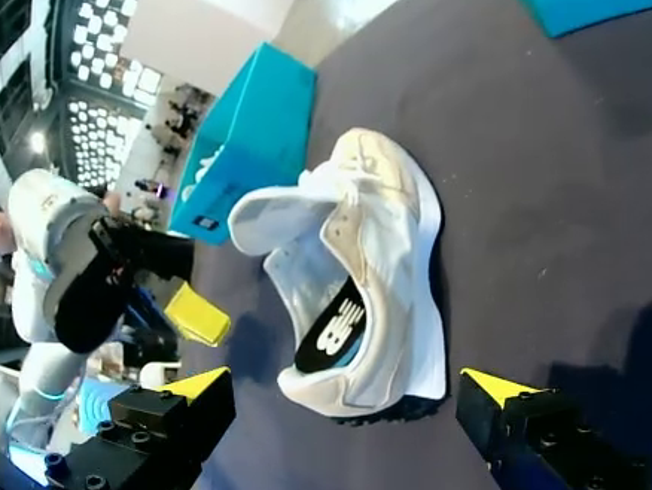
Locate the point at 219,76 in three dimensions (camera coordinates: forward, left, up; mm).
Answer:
(5190, 2090, 3252)

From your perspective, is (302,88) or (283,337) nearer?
(283,337)

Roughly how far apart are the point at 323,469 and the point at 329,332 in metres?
0.20

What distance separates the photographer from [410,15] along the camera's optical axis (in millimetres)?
407

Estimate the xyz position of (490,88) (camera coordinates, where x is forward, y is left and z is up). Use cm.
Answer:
(25.9, -16.4, 16.2)

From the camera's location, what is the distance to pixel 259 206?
20.2 cm

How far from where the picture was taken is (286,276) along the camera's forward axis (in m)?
0.26

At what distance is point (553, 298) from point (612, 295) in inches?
1.81

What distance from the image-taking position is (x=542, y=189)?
0.653 feet

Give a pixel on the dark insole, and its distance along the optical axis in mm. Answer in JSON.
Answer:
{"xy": [334, 326], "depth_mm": 228}

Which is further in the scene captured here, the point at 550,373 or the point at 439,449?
the point at 439,449

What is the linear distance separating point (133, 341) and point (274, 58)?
3.46 metres

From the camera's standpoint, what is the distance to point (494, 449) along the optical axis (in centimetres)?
6.8

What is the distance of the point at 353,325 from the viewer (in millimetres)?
215

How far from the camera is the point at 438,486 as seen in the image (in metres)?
0.19

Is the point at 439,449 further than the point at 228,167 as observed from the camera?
No

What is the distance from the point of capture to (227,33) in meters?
4.40

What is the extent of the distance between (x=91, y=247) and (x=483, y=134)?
35.1 cm
